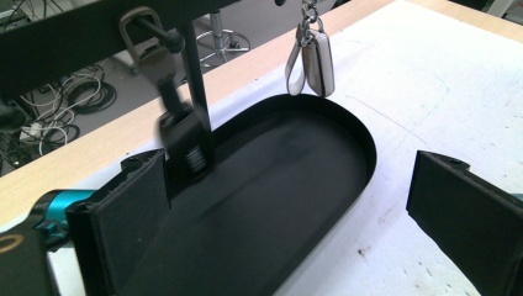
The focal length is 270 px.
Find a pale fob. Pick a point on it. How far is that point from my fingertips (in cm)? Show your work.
Where the fingertips would meet: pixel (284, 165), depth: about 11.4 cm
Pale fob: pixel (316, 56), depth: about 23.2 cm
Forward = object depth - fingertip depth = 23.2 - 11.4 = 11.8 cm
Right of the fingertips: about 3.8 cm
Down from the fingertips: about -8.7 cm
Straight-line distance = sqrt(forward^2 + right^2 + down^2) = sqrt(11.8^2 + 3.8^2 + (-8.7)^2) = 15.1 cm
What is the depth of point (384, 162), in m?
0.303
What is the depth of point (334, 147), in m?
0.312
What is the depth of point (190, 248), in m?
0.243
